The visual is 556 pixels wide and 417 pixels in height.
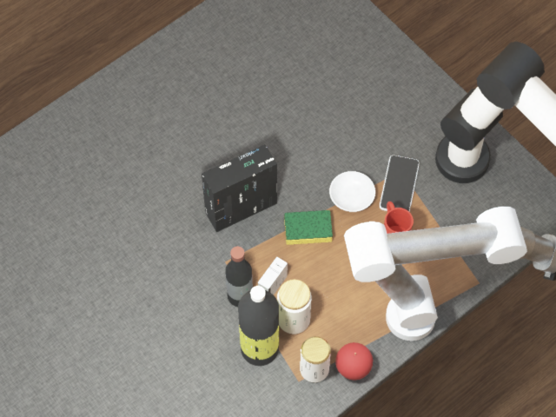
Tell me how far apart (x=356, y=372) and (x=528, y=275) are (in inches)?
42.36

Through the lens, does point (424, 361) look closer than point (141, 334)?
No

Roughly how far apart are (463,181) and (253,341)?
2.299ft

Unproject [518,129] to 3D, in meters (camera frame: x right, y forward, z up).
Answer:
(0.730, 4.270, 0.239)

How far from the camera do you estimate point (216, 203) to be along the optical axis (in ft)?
10.623

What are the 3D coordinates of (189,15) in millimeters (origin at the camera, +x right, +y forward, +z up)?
(-229, 3655, 503)

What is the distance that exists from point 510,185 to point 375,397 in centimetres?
79.1

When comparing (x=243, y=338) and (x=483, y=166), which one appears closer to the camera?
(x=243, y=338)

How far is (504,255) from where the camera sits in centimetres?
300.2

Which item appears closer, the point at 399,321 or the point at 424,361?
the point at 399,321

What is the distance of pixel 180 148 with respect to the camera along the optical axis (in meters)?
3.470

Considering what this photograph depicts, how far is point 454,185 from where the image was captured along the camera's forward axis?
3422 mm

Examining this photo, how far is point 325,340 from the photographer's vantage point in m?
3.107

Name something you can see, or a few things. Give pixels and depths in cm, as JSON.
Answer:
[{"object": "phone", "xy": [400, 182], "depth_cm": 341.6}, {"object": "box", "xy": [274, 276], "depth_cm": 322.8}]

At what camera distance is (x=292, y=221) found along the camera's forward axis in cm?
334.2

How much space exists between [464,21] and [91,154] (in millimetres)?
1515

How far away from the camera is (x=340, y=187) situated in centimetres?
341.3

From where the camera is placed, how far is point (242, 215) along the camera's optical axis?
11.020 feet
